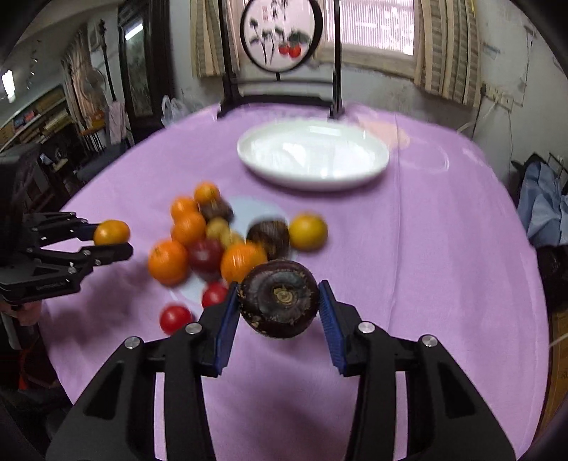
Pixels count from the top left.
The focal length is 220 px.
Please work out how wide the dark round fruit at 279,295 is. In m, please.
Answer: 0.040 m
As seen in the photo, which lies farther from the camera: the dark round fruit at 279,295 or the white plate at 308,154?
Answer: the white plate
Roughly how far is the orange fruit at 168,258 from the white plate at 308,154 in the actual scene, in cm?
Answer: 28.0 cm
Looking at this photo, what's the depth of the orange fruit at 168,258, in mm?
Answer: 181 mm
